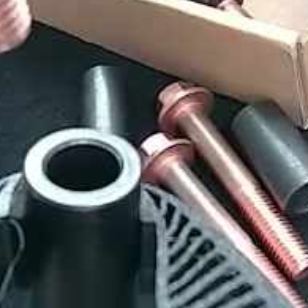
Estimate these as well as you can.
how about the spot at pixel [65, 239], is it farther than 20 centimetres from the camera
No
distance from camera to the spot at pixel [286, 205], in centimetres?
About 21.3 centimetres
60 centimetres — is the spot at pixel [179, 12] closer than that to the camera?
Yes
